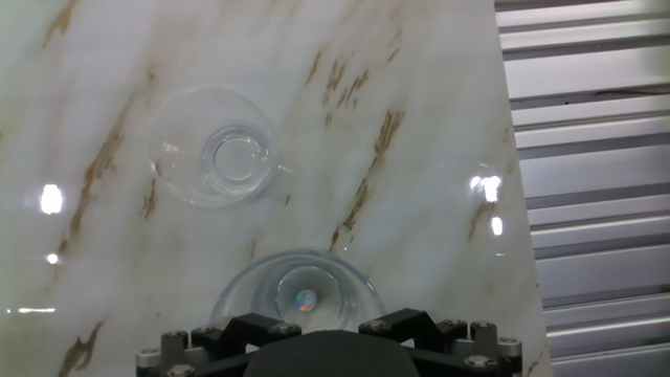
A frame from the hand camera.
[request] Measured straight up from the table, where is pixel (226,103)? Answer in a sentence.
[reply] Measured up from the table, pixel (226,103) is at 0.0 cm.
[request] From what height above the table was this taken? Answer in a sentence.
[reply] The lens's height over the table is 36.6 cm.
